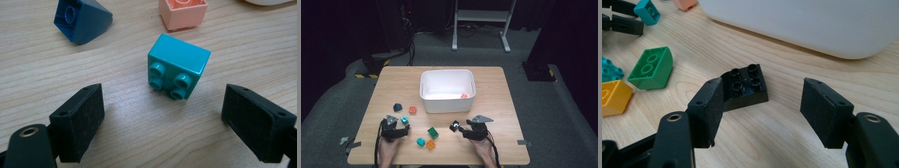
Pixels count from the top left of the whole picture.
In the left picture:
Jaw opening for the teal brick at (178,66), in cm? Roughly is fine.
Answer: Approximately 3 cm
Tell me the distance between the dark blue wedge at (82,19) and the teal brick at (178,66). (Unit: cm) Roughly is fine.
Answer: Approximately 8 cm
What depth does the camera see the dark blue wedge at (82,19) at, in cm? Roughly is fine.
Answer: Approximately 12 cm
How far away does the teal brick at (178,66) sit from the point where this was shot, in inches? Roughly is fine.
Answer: Approximately 3 in
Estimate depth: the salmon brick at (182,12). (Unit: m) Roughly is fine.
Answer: Approximately 0.12 m
